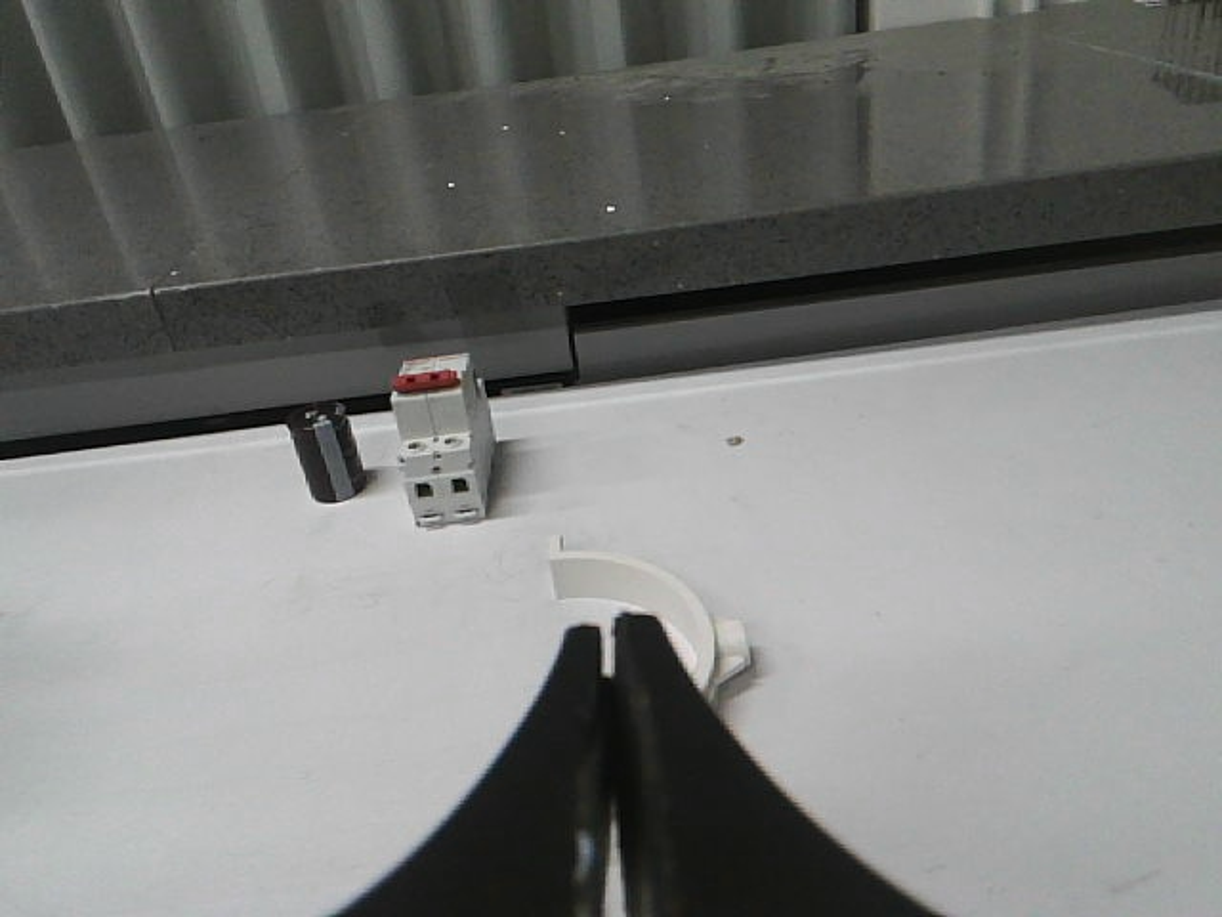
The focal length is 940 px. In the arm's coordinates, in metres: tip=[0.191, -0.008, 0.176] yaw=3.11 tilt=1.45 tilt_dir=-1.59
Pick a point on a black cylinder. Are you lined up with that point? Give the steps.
Black cylinder: at (319, 428)
Going straight down, the gripper lands: below the image
Offset right in the image ≈ -0.165 m
Offset up in the image ≈ 0.334 m
Image right, in the arm's axes = (cos(yaw), sin(yaw)) = (cos(3.11), sin(3.11)) = (-1.000, 0.032)
Image up, in the arm's axes = (-sin(yaw), cos(yaw)) = (-0.032, -1.000)
Move = offset right × image right + offset up × image up = -0.165 × (-1.000, 0.032) + 0.334 × (-0.032, -1.000) = (0.154, -0.339) m
New position = tip + move = (0.191, -0.008) + (0.154, -0.339) = (0.345, -0.347) m
Distance to move = √(0.154² + (-0.339)²) = 0.372 m
Lined up (within 0.02 m)? 0.372 ≥ 0.02, so no
